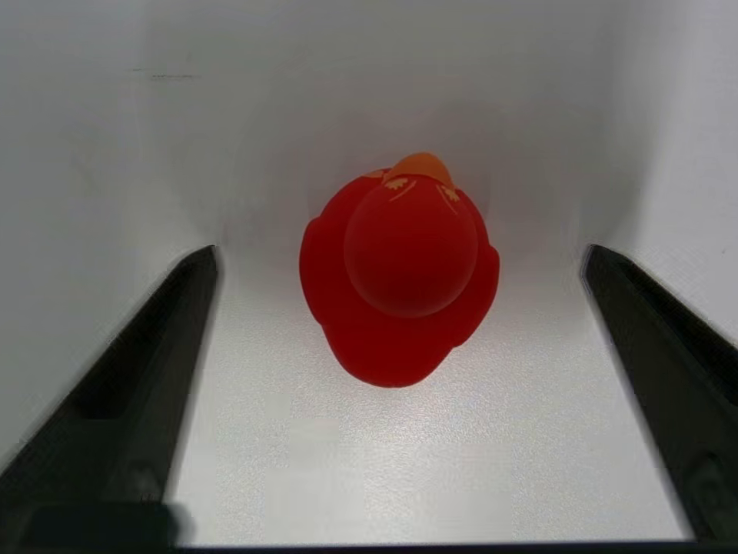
Question: Estimate the distance from the camera to the duck at pixel x=399, y=278. In mm, please. Leave out the unit.
Answer: 96

Question: For this image, determine the depth of point x=193, y=327. In mm, please. Leave out the unit.
Answer: 101

Question: how far away is point x=457, y=51 from the camera in this shot
In mm, please. Leave out the unit.
Answer: 121

Question: what depth is point x=691, y=132 at
In mm, please. Leave out the unit.
Answer: 124

Question: For this image, determine the depth of point x=324, y=469. In mm, please. Leave out the unit.
Answer: 144

Question: Point x=526, y=250 from the duck at pixel x=399, y=278, distance, in mm? Leave out the unit.
Answer: 50

Question: Range to point x=698, y=189, in mm? Leave out the unit.
Answer: 127

